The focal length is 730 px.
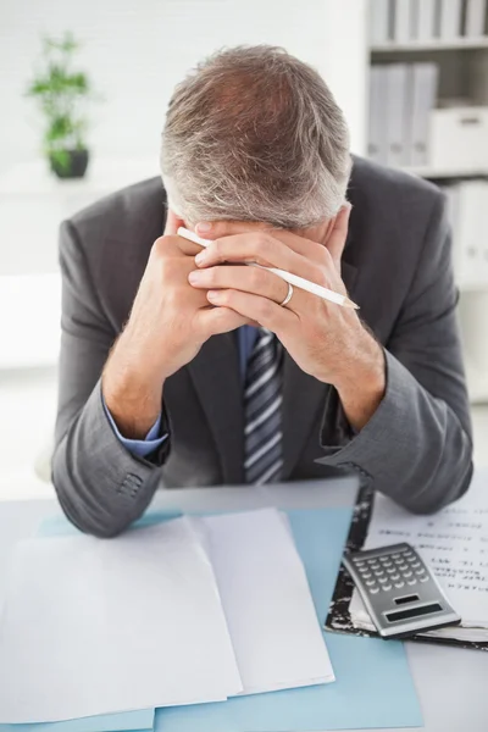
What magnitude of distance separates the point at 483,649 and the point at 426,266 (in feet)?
2.08

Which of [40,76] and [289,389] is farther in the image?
[40,76]

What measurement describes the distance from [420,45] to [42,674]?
2.17 meters

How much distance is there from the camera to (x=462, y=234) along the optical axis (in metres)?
2.51

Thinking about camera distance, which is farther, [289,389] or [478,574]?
[289,389]

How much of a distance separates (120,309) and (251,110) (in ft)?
1.47

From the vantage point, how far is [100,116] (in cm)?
267

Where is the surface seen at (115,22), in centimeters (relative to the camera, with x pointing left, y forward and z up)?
(45, 255, 120)

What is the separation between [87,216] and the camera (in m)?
1.24

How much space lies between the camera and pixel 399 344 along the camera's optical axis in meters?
1.22

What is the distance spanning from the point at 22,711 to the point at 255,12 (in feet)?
7.99

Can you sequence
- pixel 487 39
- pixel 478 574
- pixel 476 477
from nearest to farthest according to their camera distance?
pixel 478 574 → pixel 476 477 → pixel 487 39

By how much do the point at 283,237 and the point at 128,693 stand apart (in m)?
0.54

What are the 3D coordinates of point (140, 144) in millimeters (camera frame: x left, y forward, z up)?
(385, 2727, 826)

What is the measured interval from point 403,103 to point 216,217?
170 cm

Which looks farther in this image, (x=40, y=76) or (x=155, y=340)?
(x=40, y=76)

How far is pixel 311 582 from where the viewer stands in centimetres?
93

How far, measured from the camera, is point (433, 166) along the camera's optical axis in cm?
244

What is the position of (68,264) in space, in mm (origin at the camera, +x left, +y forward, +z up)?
(296, 1233, 172)

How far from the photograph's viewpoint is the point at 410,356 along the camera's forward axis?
119cm

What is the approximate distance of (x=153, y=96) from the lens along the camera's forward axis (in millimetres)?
2652

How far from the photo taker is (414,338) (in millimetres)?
1204

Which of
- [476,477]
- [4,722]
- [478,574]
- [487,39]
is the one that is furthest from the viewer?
[487,39]
